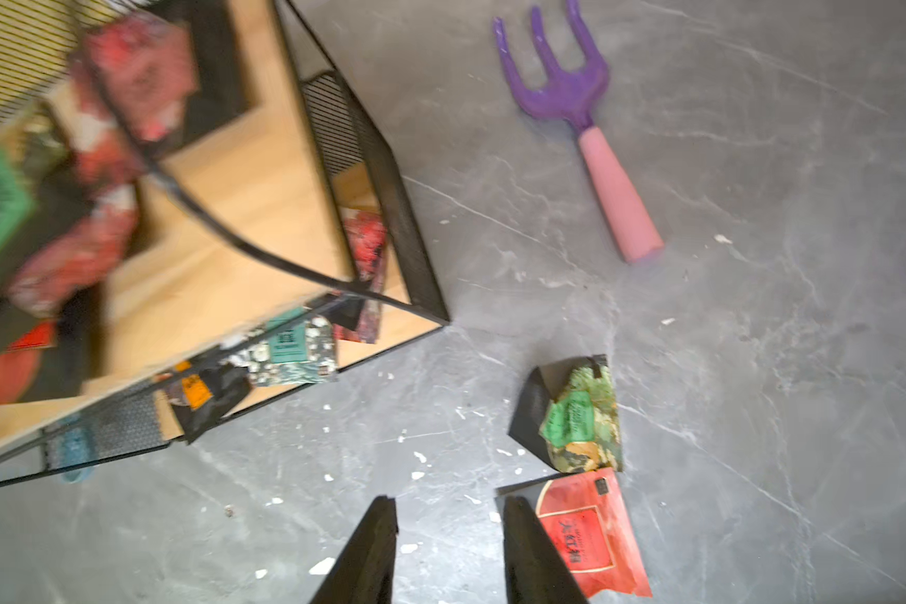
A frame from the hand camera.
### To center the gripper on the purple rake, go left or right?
Should be right.

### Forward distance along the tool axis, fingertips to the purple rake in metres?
I'd say 0.265 m.

